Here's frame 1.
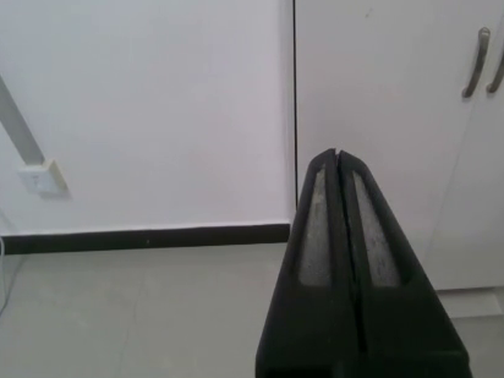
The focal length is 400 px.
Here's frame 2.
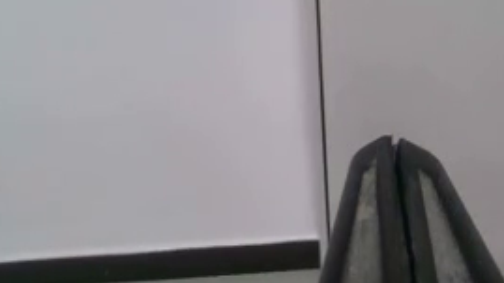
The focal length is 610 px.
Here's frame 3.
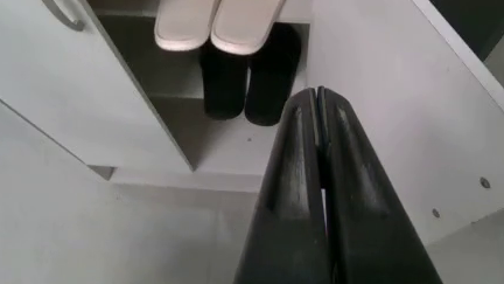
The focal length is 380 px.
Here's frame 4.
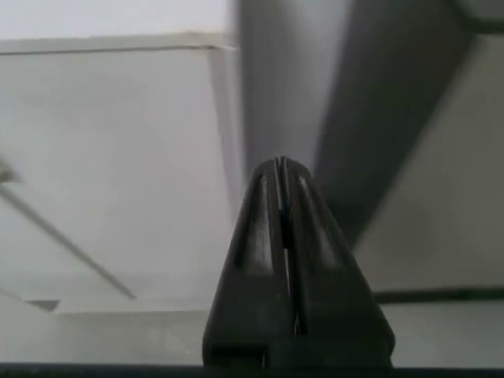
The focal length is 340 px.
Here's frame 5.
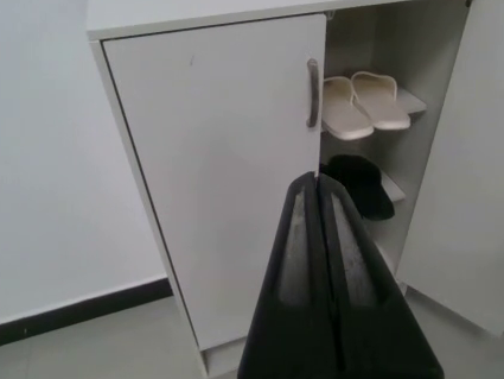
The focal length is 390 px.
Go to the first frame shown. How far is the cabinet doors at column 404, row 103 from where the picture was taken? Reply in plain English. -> I'd say 21.0 inches.
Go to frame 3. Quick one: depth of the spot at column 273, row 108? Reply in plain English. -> 28.9 inches.
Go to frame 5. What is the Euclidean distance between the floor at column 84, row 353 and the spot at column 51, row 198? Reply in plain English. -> My estimate is 16.4 inches.
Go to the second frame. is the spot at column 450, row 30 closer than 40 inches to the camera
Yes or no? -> yes
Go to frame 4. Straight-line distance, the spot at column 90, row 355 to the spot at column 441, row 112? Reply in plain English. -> Roughly 38.7 inches.
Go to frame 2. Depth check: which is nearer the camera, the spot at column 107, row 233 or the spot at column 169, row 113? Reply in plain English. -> The spot at column 169, row 113, I think.
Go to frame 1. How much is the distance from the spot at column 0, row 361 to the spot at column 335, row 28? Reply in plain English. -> ~41.4 inches
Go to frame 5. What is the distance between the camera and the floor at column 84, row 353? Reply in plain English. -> Estimated at 38.9 inches.
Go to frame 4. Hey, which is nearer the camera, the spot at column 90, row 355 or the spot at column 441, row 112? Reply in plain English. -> The spot at column 441, row 112 is nearer the lens.
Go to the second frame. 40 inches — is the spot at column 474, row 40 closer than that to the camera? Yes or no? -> yes
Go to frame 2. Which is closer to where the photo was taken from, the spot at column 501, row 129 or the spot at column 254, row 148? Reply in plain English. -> The spot at column 501, row 129 sits closer.
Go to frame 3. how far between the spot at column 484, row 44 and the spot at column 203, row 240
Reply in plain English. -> Approximately 31.9 inches.
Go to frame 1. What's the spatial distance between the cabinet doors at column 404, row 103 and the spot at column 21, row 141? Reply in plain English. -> 32.4 inches or so.
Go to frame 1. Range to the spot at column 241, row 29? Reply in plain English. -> Somewhere near 30.4 inches.
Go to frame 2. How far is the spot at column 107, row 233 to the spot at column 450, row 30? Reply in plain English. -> My estimate is 30.2 inches.
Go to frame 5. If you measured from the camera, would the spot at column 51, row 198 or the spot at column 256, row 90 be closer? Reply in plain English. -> I'd say the spot at column 256, row 90.
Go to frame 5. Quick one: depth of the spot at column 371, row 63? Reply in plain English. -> Its depth is about 33.4 inches.
